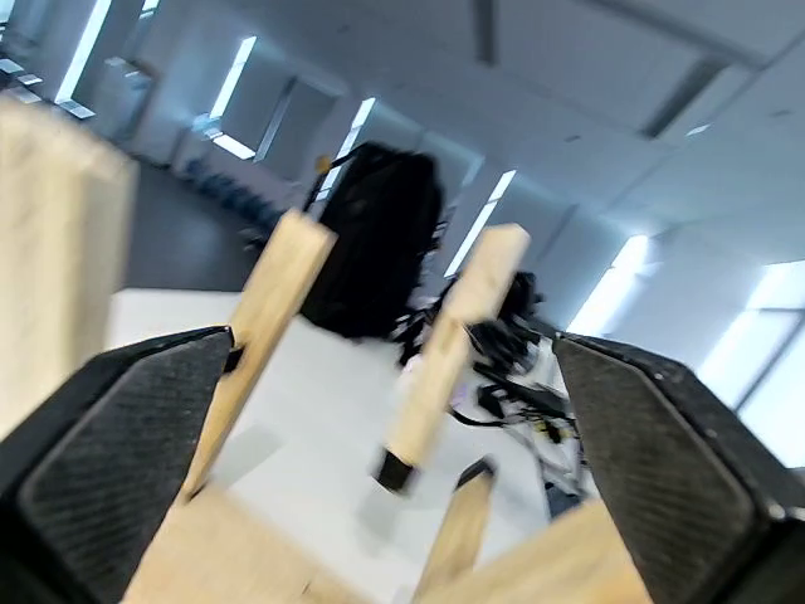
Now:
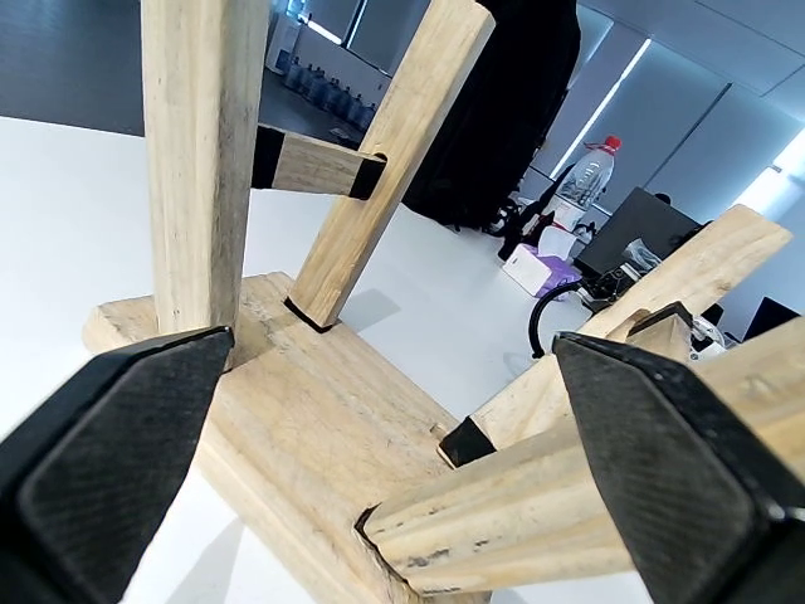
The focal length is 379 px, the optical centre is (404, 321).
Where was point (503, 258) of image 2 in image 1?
[401, 368]
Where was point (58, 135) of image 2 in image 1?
out of view
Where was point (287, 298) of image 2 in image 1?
hidden
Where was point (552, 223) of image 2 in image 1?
hidden
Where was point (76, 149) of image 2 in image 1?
out of view
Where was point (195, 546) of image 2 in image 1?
out of view
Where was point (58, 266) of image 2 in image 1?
out of view
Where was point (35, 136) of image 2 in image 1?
out of view
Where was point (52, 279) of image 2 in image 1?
out of view
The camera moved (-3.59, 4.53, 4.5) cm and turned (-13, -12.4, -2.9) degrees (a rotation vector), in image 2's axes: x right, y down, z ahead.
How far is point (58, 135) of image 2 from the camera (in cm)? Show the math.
Same point in image 1: out of view, so can't triangulate
Depth by eye ≈ 33.1 cm
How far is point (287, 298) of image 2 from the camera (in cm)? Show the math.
Same point in image 1: hidden, so can't triangulate
Depth by eye ≈ 28.0 cm
